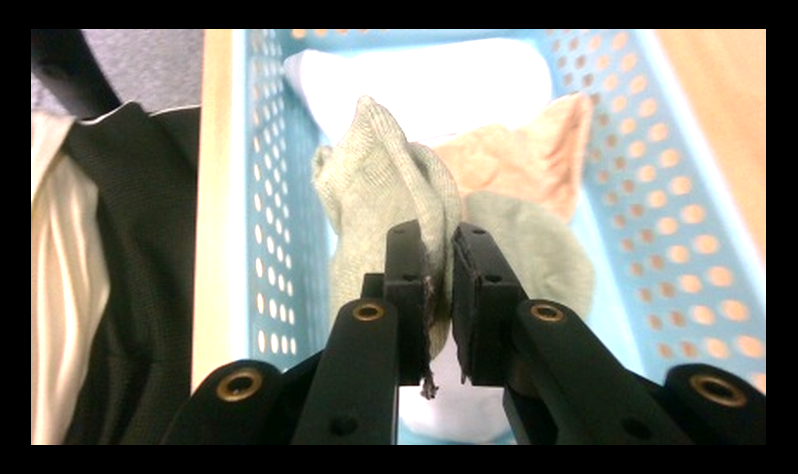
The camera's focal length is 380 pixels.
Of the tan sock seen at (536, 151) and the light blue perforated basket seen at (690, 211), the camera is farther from the tan sock.
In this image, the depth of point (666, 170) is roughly 7.3in.
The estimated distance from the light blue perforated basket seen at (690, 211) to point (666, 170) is 0.9in.
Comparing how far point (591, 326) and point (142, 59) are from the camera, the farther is point (142, 59).
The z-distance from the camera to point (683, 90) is 11.3in.
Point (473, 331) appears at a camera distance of 3.0in.
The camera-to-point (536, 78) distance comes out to 10.5in.
